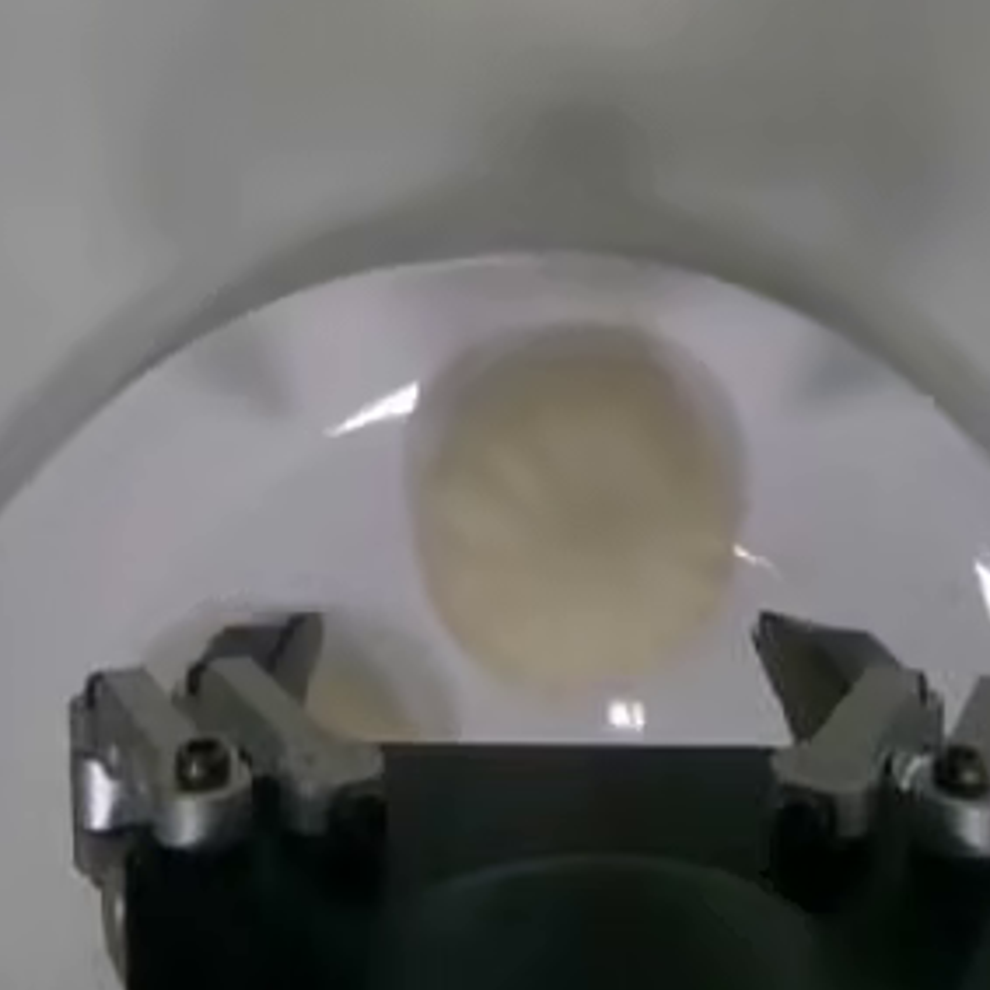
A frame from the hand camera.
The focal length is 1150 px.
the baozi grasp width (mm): 85
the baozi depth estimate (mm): 297
